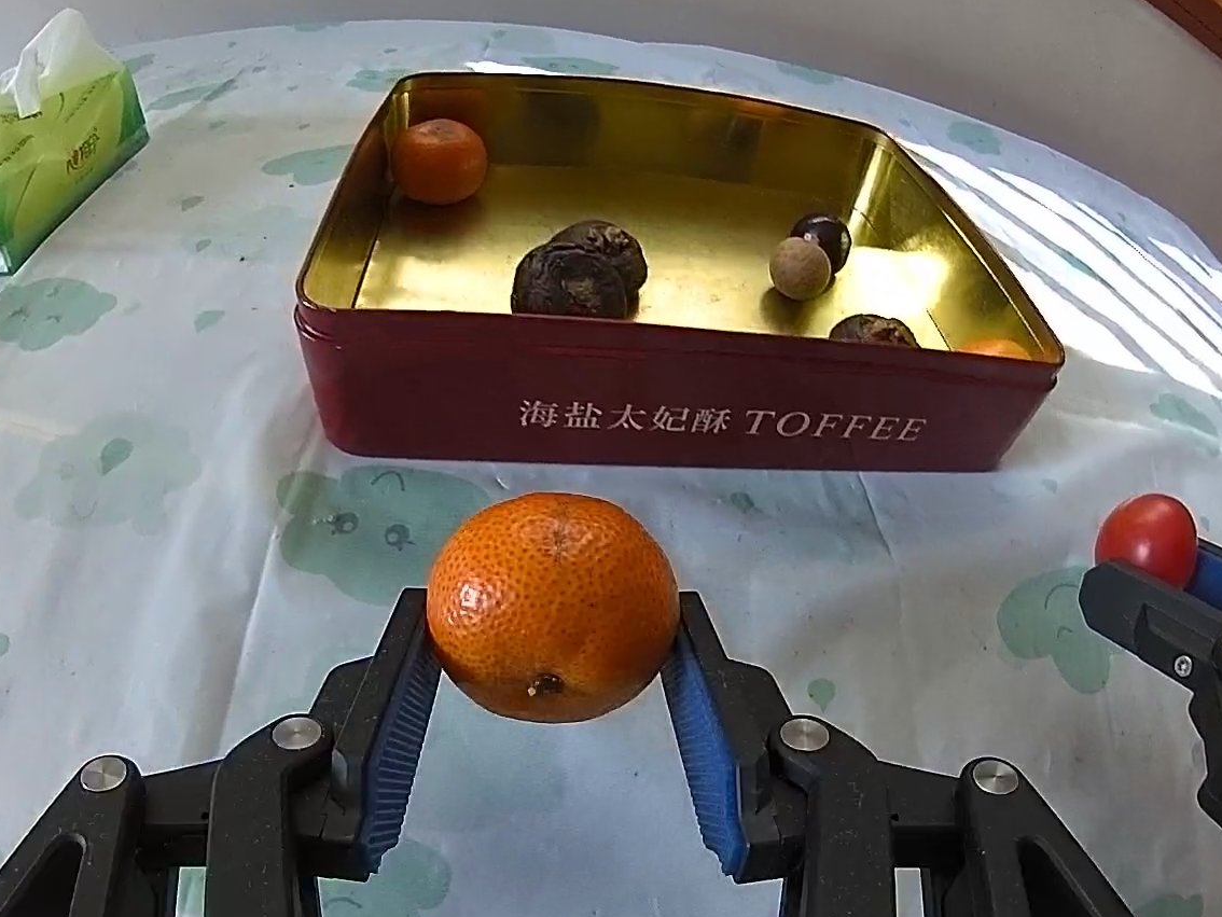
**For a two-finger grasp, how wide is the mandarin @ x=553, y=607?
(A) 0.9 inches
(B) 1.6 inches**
B

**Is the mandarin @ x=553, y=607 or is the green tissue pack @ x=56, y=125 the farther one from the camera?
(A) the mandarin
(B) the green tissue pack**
B

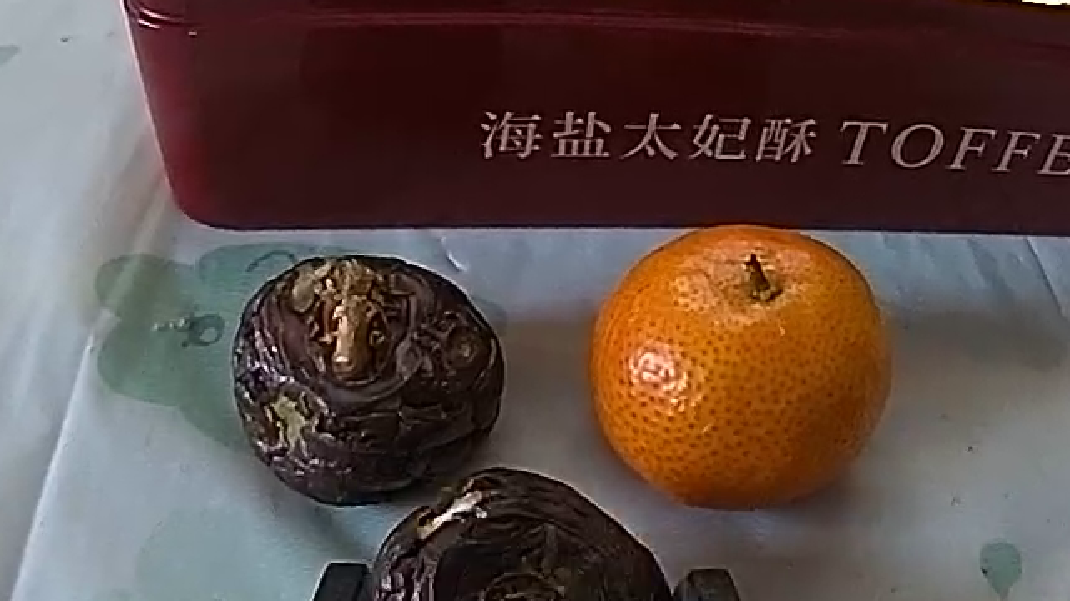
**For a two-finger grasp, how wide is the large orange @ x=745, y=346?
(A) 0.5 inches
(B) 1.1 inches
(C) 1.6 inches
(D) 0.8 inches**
C

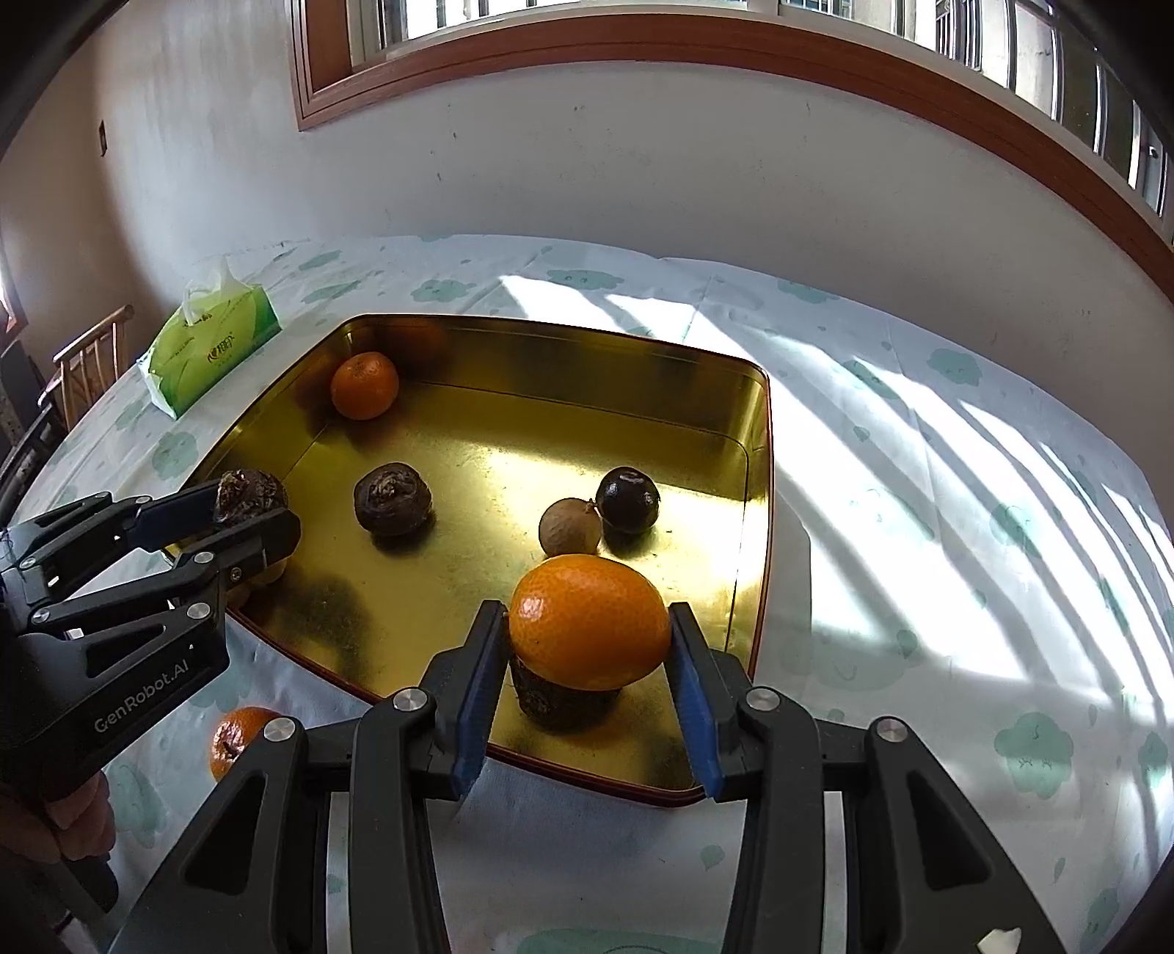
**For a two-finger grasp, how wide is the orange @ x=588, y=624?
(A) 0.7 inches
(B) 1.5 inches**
B

